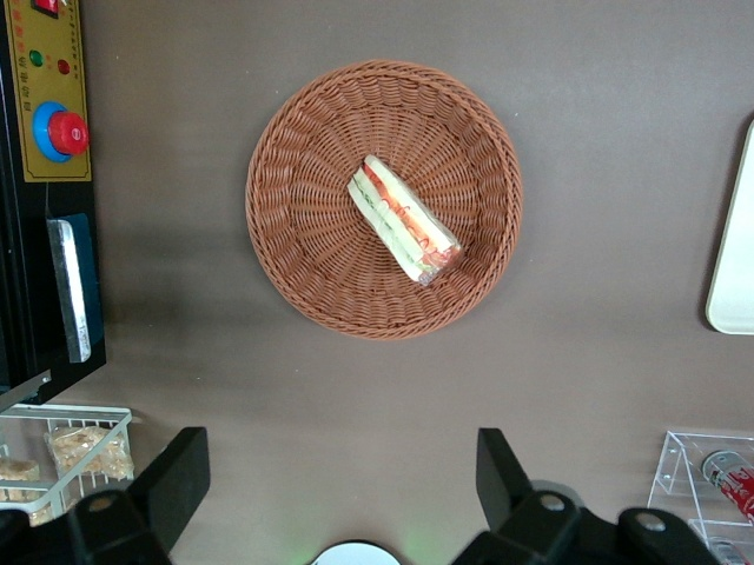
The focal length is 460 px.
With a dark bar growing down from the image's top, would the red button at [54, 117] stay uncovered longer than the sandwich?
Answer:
no
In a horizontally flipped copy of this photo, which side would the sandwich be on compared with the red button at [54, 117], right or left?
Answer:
left
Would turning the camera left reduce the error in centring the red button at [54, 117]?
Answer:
yes
